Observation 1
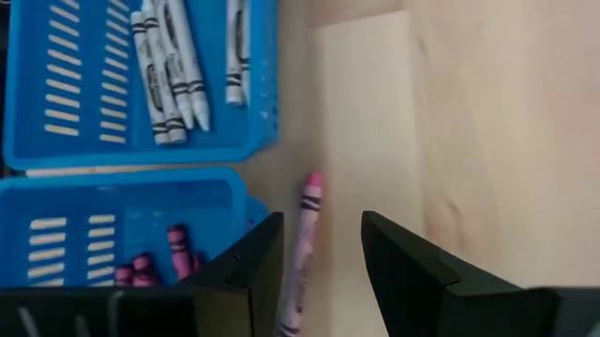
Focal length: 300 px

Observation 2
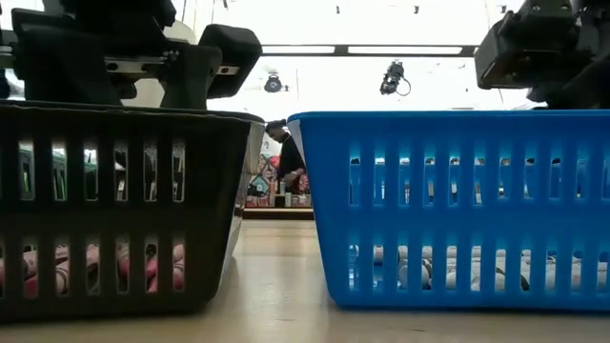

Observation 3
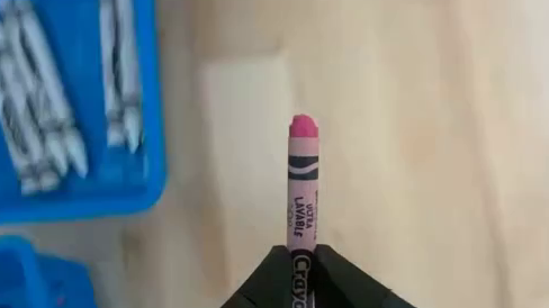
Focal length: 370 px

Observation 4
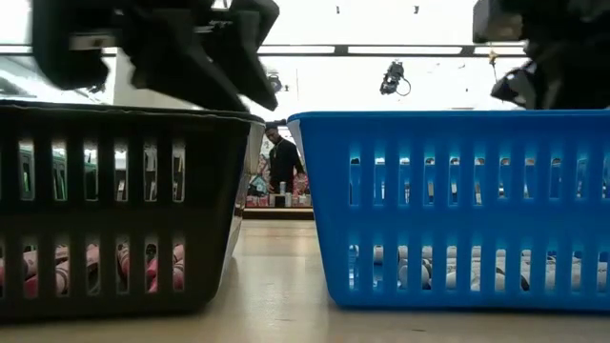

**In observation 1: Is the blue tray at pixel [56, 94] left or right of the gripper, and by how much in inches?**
left 4.7 in

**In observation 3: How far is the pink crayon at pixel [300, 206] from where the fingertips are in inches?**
0.8 in

